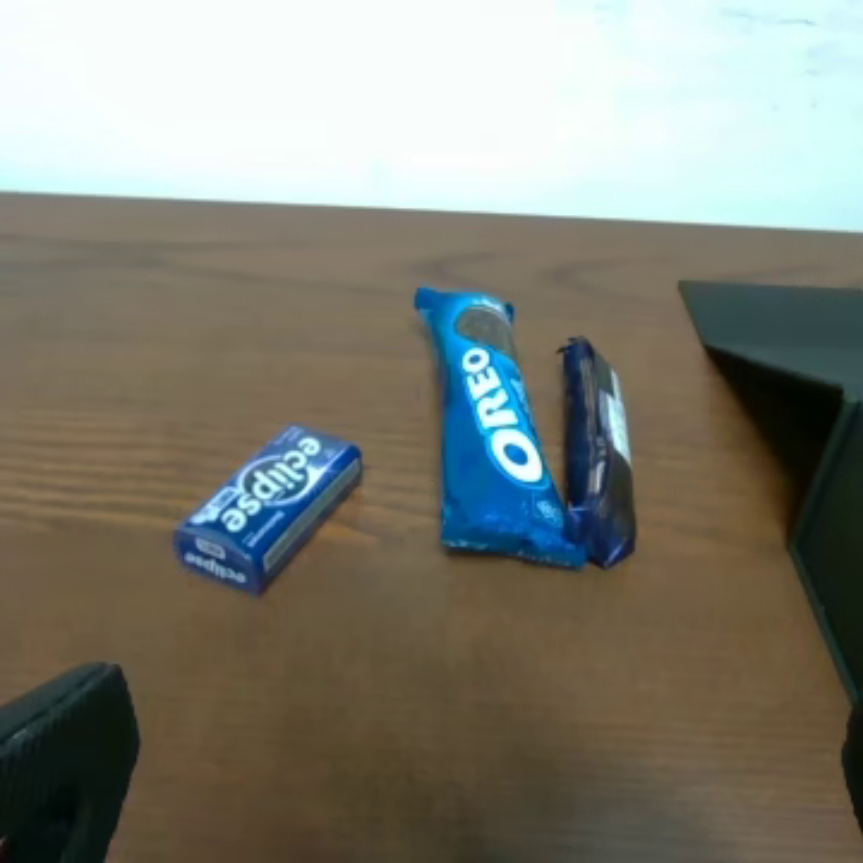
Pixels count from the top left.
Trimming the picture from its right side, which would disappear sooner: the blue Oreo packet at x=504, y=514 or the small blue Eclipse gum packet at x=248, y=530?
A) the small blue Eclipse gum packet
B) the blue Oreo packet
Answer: B
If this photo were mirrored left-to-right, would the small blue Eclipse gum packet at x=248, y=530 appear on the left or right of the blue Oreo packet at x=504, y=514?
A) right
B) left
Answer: A
